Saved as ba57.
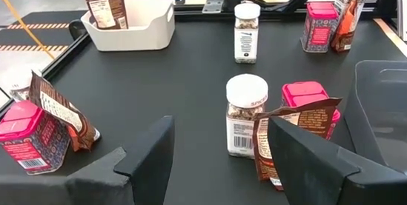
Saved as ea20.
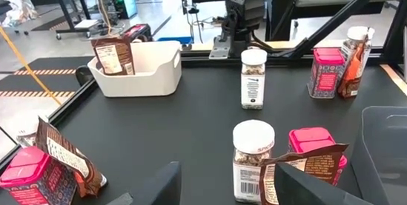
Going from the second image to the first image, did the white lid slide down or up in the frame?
up
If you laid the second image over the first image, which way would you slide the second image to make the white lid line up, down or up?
up
